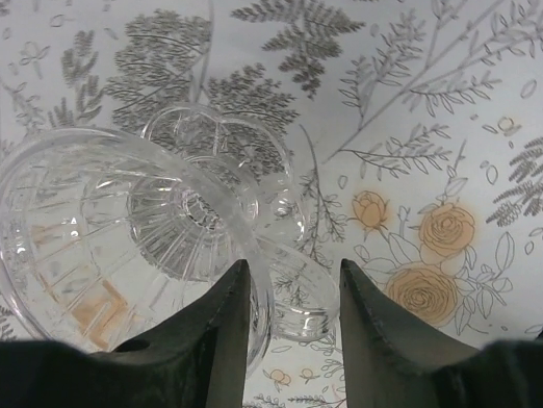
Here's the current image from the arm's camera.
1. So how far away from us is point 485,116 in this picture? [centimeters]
~17.9 centimeters.
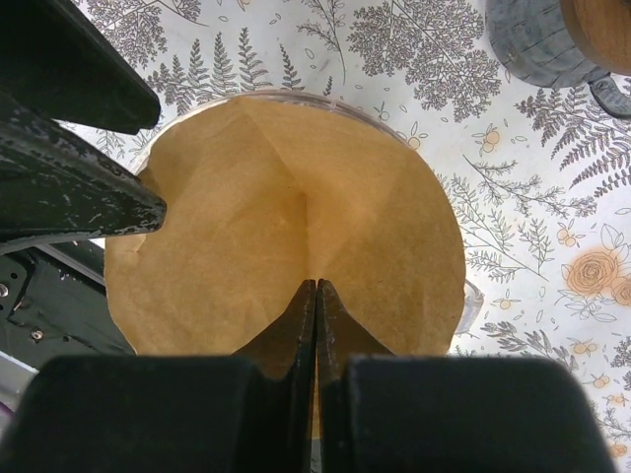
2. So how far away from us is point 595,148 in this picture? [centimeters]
~29.9 centimeters.
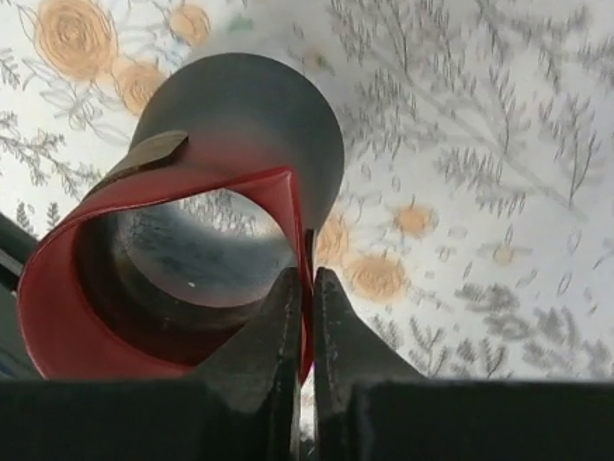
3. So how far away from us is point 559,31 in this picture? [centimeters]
~22.2 centimeters.
